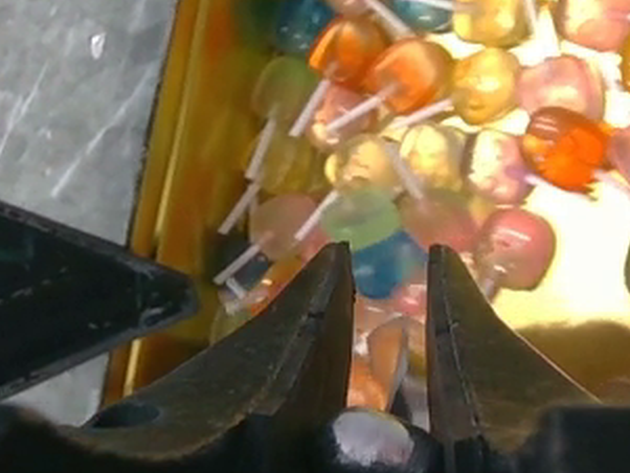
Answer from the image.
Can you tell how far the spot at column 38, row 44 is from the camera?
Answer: roughly 372mm
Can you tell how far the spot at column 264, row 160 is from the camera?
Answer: roughly 275mm
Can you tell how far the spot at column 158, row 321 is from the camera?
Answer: roughly 253mm
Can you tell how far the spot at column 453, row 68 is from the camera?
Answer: roughly 232mm
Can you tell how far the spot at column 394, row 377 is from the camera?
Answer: roughly 248mm
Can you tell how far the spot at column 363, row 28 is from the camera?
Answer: roughly 250mm
